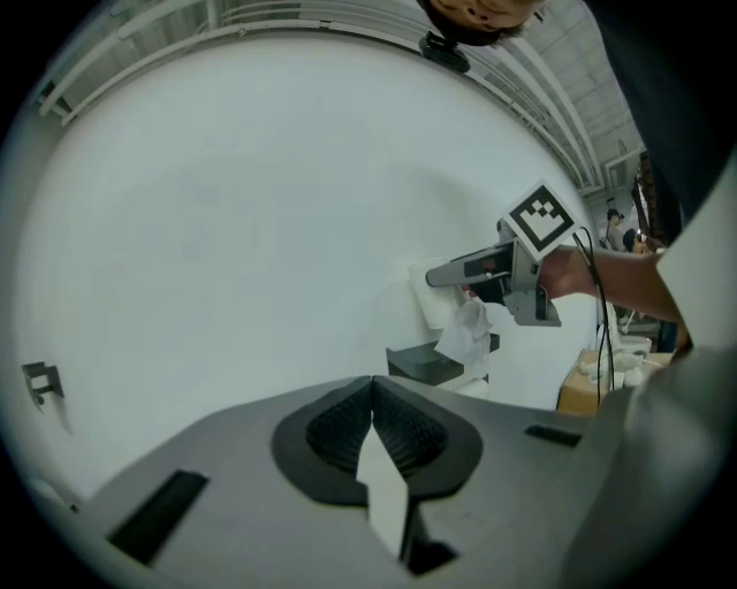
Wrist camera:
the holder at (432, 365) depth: 201 millimeters
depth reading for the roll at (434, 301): 234 millimeters
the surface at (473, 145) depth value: 438 millimeters
